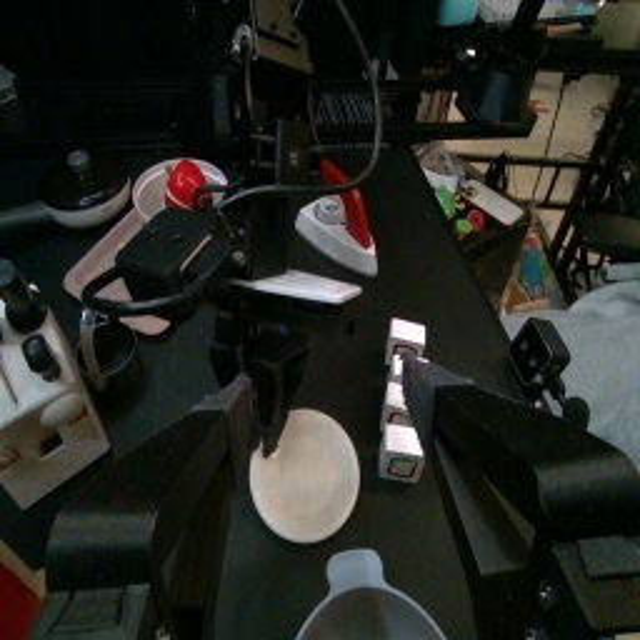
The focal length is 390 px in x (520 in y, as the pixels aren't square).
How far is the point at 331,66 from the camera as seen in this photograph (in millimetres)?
872

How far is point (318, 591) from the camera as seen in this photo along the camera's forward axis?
0.967 feet

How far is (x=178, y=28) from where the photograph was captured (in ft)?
2.475

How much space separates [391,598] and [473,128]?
717 millimetres

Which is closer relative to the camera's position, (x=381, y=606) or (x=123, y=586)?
(x=123, y=586)

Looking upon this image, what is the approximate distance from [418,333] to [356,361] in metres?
0.069

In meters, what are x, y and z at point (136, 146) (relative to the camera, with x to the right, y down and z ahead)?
(-0.308, -0.221, 0.648)

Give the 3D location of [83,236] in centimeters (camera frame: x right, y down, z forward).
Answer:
(-31.2, -8.6, 51.0)

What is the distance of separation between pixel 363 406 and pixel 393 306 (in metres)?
0.119

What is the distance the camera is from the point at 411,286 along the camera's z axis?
488mm

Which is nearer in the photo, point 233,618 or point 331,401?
point 233,618

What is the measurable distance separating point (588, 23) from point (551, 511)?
1.370 metres

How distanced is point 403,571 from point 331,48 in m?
0.808

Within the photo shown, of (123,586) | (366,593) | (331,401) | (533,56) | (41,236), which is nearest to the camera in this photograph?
(123,586)

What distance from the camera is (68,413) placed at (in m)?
0.286

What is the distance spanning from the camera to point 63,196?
0.506 metres

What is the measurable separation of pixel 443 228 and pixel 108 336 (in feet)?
1.431

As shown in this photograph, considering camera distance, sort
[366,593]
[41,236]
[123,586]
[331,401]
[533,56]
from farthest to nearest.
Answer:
1. [533,56]
2. [41,236]
3. [331,401]
4. [366,593]
5. [123,586]

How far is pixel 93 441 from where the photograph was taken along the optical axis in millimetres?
327

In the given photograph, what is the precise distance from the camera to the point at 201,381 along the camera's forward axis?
39.9 centimetres

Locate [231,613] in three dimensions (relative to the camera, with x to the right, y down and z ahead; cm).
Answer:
(-6.5, 15.8, 28.2)

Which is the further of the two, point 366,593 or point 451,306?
point 451,306

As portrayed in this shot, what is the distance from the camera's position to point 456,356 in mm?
431
